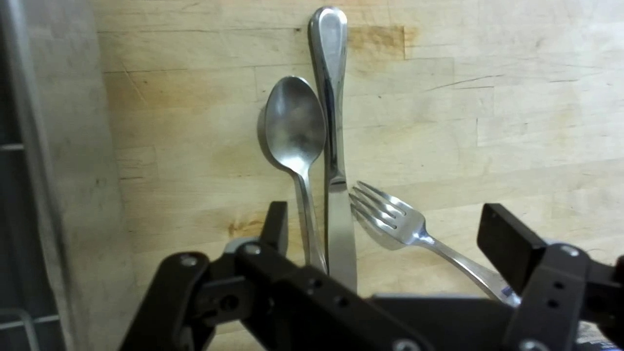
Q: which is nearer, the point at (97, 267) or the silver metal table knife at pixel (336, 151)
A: point at (97, 267)
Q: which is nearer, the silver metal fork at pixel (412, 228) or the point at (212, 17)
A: point at (212, 17)
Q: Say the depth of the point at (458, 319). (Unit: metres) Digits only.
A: 0.087
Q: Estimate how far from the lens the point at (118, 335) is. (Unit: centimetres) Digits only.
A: 15.4
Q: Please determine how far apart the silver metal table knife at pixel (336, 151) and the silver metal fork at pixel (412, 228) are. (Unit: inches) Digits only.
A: 3.5
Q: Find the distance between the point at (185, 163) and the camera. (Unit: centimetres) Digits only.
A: 23.9
